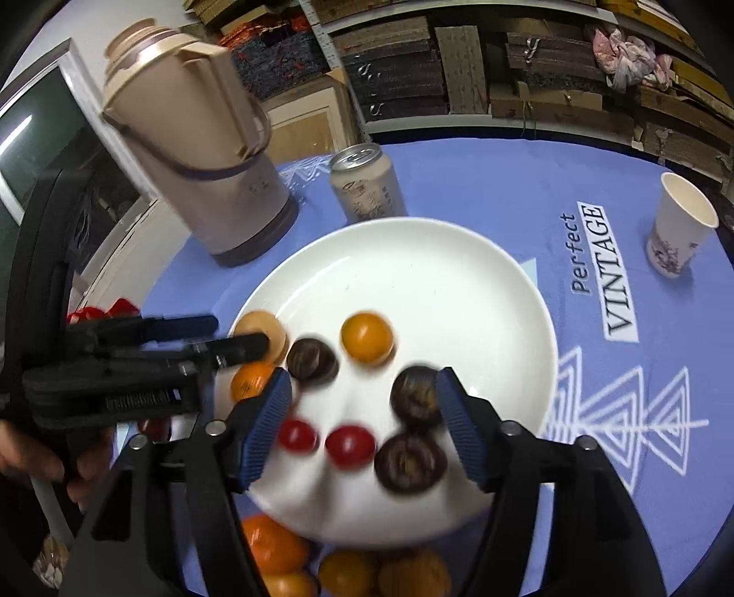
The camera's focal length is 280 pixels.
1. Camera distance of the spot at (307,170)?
approximately 0.448 metres
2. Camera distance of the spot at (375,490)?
approximately 0.152 metres
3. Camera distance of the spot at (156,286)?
approximately 0.421 metres
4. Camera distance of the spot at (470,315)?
approximately 0.204 metres
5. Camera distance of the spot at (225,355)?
approximately 0.131 metres
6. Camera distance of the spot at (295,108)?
approximately 1.035 metres
